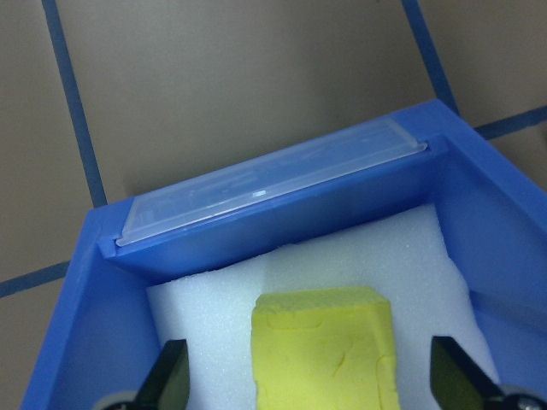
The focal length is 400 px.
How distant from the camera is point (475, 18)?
25.9 cm

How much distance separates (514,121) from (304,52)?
0.470ft

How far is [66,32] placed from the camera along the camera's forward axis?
0.924 feet

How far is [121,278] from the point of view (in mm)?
205

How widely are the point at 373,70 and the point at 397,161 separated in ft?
0.328

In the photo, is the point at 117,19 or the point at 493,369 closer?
the point at 493,369

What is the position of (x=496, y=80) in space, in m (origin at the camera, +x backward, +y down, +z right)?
(-0.256, -0.081, 0.142)

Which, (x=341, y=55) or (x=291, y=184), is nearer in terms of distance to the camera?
(x=291, y=184)

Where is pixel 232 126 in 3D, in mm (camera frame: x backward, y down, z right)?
(-267, -53, -30)

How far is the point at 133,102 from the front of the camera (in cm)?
27.3

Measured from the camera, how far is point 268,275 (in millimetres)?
225

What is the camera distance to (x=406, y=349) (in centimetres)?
21.6

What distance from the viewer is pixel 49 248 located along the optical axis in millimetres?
268

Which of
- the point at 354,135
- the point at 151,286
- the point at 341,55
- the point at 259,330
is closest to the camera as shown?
the point at 259,330

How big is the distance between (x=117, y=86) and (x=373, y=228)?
0.651 ft

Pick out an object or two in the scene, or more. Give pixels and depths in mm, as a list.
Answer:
- yellow block (324, 352): 159 mm

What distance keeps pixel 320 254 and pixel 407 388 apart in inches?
3.39

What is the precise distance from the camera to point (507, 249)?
0.531ft
